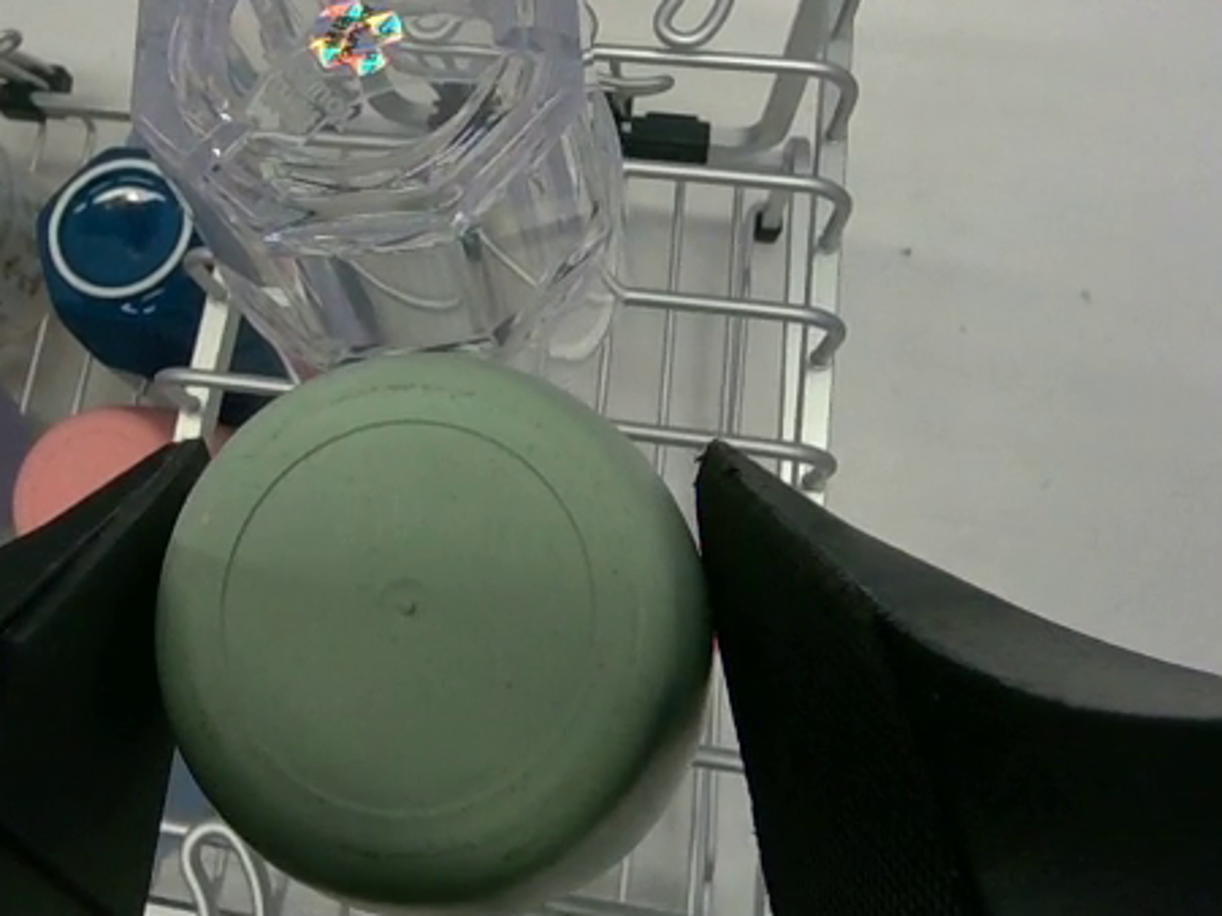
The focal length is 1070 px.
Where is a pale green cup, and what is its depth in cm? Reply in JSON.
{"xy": [432, 668], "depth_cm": 10.3}
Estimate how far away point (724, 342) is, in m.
0.458
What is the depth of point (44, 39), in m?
0.542
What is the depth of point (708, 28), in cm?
23.2
